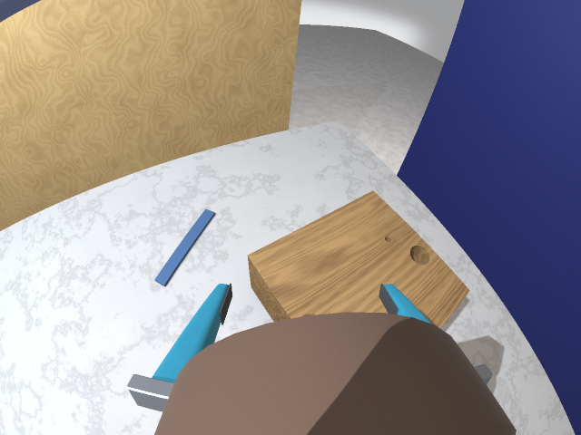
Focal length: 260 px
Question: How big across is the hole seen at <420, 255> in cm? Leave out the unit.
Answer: 2.1

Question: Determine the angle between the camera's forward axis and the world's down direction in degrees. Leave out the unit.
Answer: 39

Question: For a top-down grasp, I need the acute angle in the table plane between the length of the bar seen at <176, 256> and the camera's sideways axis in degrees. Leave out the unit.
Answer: 69

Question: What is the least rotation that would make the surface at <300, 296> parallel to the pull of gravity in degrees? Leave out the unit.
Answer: 90

